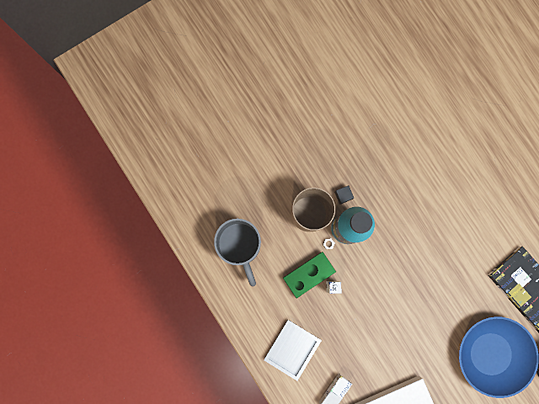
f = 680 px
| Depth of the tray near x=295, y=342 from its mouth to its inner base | 9 mm |
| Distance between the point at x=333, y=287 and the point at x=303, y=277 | 54 mm |
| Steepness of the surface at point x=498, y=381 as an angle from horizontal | 42 degrees |
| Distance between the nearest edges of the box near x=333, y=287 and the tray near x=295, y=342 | 69 mm |
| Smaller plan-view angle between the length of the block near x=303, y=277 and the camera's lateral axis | 34 degrees |
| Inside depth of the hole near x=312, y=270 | 19 mm |
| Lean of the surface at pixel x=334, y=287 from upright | 89 degrees |
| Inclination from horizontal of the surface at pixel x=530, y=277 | 0 degrees |
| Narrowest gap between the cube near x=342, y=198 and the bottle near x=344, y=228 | 14 mm |
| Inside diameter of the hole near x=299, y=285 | 15 mm |
